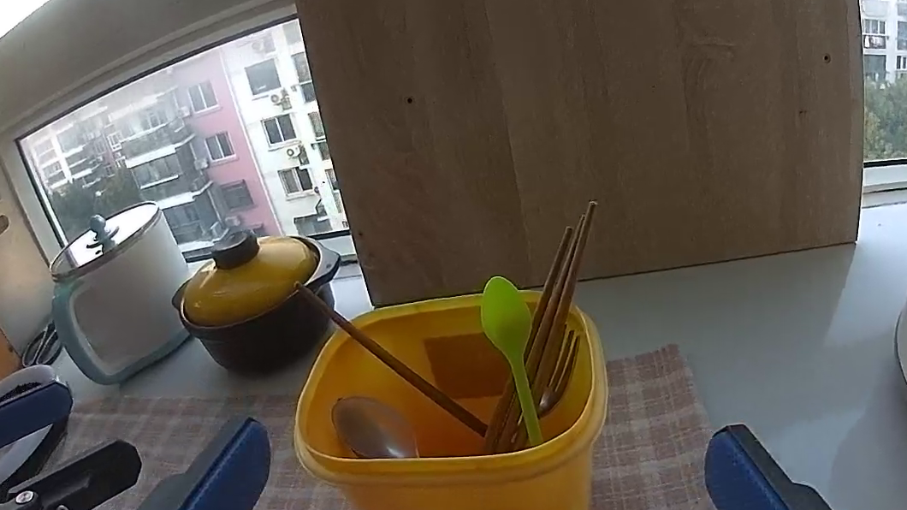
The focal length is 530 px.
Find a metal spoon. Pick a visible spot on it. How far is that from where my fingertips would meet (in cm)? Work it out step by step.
Where the fingertips would meet: pixel (488, 412), depth ≈ 12.9 cm
Metal spoon: pixel (372, 427), depth ≈ 25.5 cm
Forward = object depth − fingertip depth = 25.5 − 12.9 = 12.6 cm
Right of the fingertips ≈ -5.8 cm
Down from the fingertips ≈ 4.5 cm
Distance = √(forward² + right² + down²) = √(12.6² + (-5.8)² + 4.5²) = 14.6 cm
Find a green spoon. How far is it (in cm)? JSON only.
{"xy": [505, 319], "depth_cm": 26.1}
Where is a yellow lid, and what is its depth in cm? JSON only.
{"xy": [248, 276], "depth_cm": 46.5}
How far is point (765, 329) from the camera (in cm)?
41.7
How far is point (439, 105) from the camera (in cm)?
46.2
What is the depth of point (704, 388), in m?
0.378
